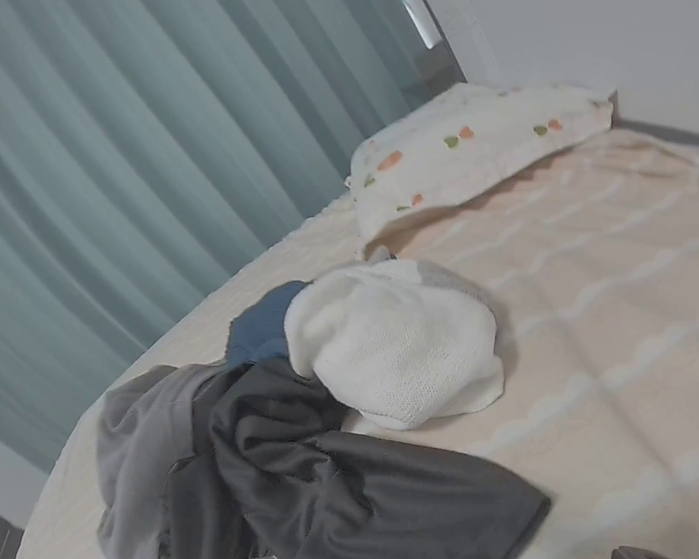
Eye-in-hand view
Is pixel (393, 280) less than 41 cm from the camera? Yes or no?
Yes
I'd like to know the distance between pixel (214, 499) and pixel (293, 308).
Approximately 16 cm
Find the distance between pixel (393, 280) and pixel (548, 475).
Approximately 17 cm
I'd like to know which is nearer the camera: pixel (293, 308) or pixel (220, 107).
Pixel (293, 308)
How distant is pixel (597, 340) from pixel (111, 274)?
Approximately 181 cm
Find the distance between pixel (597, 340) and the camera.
Approximately 21 cm
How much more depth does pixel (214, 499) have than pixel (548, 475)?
Approximately 9 cm
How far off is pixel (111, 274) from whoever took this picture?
Approximately 153 cm
